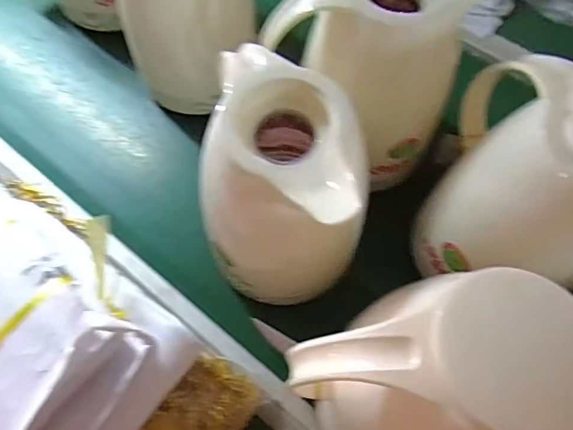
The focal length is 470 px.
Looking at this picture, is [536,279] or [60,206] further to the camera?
[60,206]

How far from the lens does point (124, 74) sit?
0.645 metres

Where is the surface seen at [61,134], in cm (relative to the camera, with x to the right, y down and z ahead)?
(-29.6, -10.6, 60.6)

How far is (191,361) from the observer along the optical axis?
0.416m

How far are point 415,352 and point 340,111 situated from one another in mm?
170

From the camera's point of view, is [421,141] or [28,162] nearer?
[421,141]

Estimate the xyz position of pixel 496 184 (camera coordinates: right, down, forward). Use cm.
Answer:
(17.0, -2.4, 38.6)

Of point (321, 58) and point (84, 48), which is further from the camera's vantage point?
point (84, 48)

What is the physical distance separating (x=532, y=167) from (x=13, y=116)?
2.029 ft

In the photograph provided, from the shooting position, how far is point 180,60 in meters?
0.527

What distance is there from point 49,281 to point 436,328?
0.316 m

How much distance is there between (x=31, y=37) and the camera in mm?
674

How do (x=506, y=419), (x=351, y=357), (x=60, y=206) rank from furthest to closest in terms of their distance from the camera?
(x=60, y=206), (x=351, y=357), (x=506, y=419)

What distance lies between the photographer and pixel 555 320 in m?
0.256

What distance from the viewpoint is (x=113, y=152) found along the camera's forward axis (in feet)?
1.957

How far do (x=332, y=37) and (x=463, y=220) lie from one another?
7.79 inches

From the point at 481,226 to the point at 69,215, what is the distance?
0.447m

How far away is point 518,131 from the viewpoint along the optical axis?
36.5 cm

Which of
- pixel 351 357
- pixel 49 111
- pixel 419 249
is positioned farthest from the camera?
pixel 49 111

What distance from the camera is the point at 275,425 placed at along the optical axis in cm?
46.0

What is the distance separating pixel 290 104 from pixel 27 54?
51.1cm

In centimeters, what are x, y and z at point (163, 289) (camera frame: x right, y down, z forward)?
(-13.4, 8.1, 50.6)

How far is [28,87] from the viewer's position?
2.091 feet
